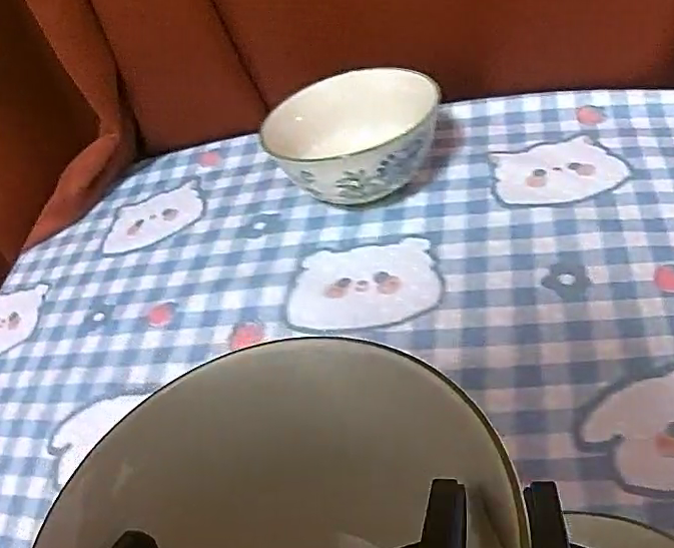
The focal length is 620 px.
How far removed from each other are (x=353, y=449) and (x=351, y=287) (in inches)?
10.36

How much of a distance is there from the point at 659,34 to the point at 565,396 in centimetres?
33.9

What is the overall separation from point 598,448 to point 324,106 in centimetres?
32.0

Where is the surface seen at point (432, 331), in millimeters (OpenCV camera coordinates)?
(55, 33, 351)

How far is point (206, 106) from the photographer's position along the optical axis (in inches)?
22.05

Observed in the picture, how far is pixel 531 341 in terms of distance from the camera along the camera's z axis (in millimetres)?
326

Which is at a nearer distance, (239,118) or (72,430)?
(72,430)

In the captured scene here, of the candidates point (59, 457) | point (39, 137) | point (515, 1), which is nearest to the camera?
point (59, 457)

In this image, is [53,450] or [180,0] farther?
[180,0]

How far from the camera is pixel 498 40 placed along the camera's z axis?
47.8 centimetres

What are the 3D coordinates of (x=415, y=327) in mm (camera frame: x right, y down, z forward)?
(45, 31, 357)

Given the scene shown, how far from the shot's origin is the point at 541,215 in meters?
0.397

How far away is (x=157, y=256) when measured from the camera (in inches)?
19.15

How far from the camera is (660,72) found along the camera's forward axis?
0.463m

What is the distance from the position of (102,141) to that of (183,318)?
0.218 meters

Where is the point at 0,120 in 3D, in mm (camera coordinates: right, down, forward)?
(-370, -169, 580)

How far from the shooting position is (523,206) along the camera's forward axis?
40.7 cm

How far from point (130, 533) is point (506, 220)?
1.059 ft

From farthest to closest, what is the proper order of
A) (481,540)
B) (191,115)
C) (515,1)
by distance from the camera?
(191,115)
(515,1)
(481,540)

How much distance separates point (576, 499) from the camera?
0.253 metres

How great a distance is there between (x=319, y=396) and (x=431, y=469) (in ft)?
0.107

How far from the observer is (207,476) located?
5.89 inches

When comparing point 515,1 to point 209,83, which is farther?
point 209,83
